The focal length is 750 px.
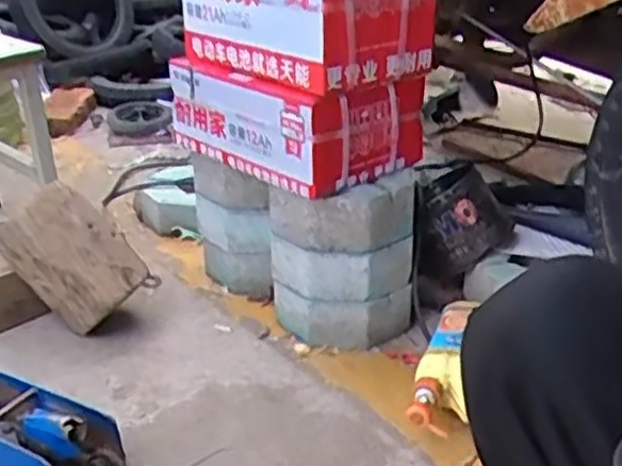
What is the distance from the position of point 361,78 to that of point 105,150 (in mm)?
1022

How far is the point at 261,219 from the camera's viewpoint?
45.62 inches

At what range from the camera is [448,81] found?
2.00 m

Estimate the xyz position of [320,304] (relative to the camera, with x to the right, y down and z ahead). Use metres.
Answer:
(0.013, 0.099, 1.034)

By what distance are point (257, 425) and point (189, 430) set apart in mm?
82

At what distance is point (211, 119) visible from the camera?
1070mm

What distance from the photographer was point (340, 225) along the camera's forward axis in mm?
997

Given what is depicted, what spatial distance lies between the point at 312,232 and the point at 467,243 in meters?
0.25

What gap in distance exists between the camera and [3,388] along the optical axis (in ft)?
2.76

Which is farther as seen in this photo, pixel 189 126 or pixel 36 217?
pixel 189 126

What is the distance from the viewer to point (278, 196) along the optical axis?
1.02 metres

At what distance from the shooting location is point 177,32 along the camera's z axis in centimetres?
245.8

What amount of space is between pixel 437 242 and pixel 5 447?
0.64m

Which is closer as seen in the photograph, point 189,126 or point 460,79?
point 189,126

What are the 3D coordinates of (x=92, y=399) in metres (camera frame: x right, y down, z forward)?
(-0.280, 0.213, 0.971)

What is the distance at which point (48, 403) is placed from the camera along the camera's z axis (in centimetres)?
78.0

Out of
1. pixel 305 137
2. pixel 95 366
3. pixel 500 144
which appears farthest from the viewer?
pixel 500 144

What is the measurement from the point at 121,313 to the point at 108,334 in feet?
0.12

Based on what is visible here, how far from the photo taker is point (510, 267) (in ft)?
3.67

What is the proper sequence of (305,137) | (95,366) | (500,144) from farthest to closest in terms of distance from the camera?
(500,144), (95,366), (305,137)

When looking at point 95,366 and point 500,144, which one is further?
point 500,144

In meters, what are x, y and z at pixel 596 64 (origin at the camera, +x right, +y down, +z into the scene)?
(0.638, -0.376, 1.662)

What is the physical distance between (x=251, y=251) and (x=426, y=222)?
10.96 inches
